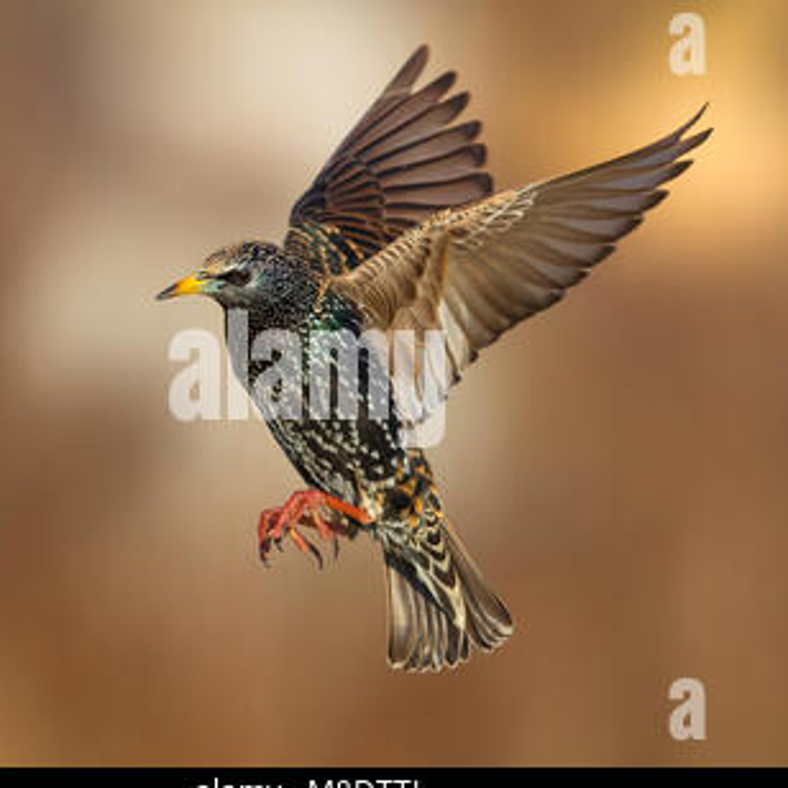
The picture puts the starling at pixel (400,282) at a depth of 61.7 cm.
